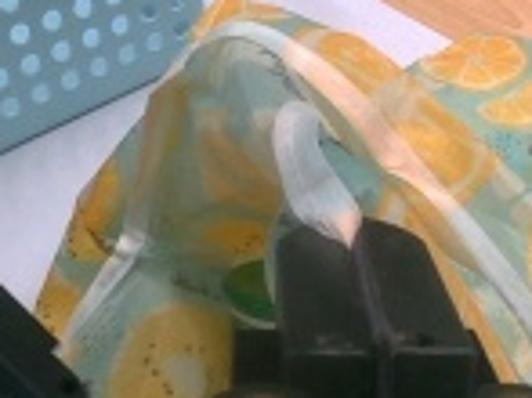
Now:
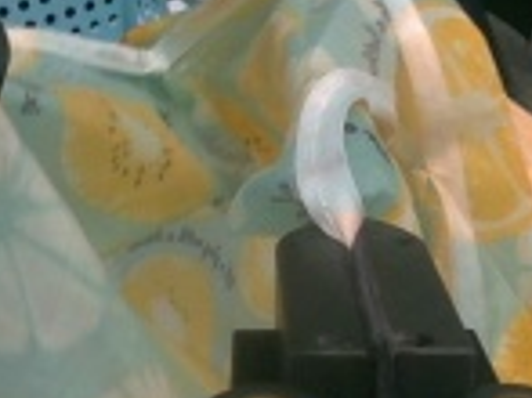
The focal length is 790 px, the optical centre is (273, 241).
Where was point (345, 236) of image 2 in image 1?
moved
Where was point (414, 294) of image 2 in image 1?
on the gripper
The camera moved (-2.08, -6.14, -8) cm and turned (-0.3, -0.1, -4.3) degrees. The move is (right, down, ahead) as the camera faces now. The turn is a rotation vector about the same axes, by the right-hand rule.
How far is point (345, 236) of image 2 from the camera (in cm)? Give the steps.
Match in image 1: it moved, so can't triangulate
Depth ≈ 11.0 cm
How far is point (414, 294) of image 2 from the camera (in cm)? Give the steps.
Match in image 1: it moves with the camera, so can't triangulate
Depth ≈ 8.9 cm
